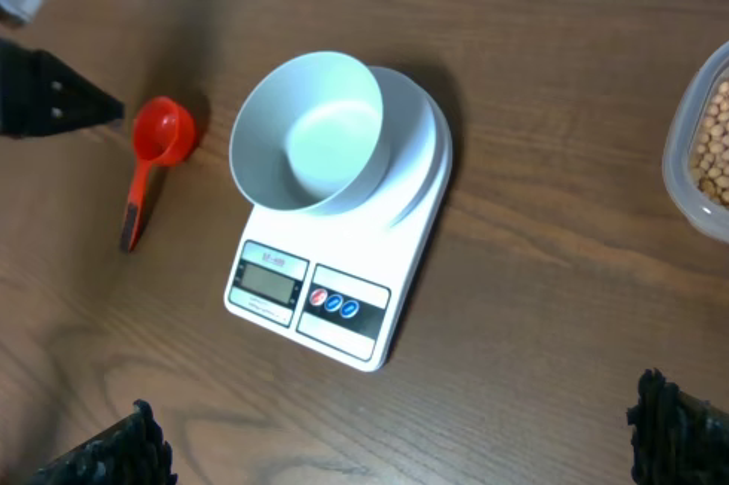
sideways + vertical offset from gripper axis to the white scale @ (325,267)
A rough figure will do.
It's 5 centimetres to the left and 8 centimetres down in the gripper's frame.
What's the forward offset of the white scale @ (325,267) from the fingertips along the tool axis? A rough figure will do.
Looks like 26 centimetres.
